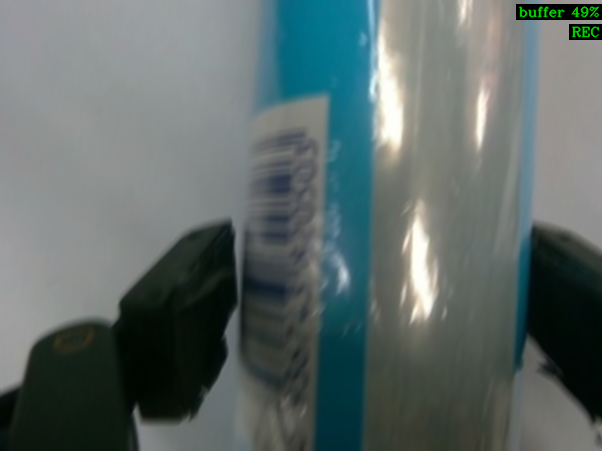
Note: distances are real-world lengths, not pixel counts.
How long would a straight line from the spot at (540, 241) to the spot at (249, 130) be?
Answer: roughly 8.5 centimeters
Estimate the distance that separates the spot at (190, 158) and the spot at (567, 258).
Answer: roughly 10.3 centimeters
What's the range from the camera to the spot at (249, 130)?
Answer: roughly 12.4 centimeters
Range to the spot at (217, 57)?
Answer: roughly 12.6 centimeters
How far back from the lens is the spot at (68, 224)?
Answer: roughly 13.5 centimeters
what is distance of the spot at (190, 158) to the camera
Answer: roughly 12.8 centimeters
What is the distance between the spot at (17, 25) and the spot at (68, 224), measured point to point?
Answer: roughly 6.6 centimeters
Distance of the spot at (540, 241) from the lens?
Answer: roughly 8.2 centimeters
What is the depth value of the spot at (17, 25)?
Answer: roughly 13.8 centimeters
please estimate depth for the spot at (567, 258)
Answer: roughly 7.4 centimeters
